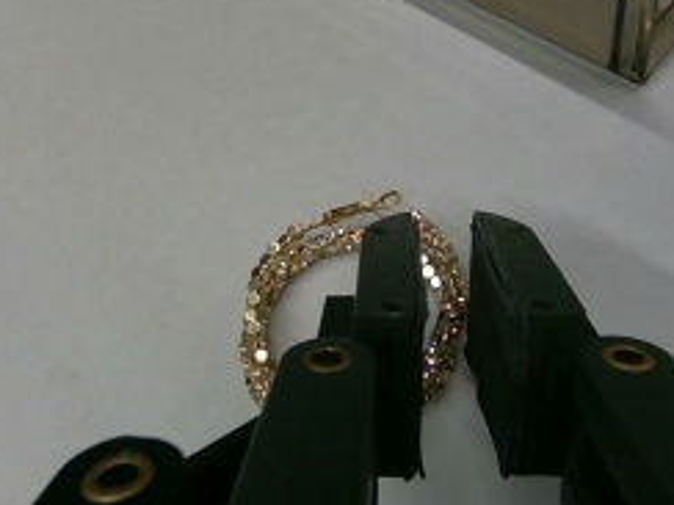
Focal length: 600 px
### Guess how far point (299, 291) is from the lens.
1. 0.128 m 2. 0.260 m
1.

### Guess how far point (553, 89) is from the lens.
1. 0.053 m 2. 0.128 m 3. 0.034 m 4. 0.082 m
2.

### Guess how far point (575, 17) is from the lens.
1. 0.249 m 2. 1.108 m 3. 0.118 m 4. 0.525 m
3.

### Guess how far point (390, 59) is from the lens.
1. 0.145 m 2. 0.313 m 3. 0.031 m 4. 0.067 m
1.

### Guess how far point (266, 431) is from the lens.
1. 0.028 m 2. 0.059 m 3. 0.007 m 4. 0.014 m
2.

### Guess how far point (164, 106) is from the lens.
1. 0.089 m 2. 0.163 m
2.

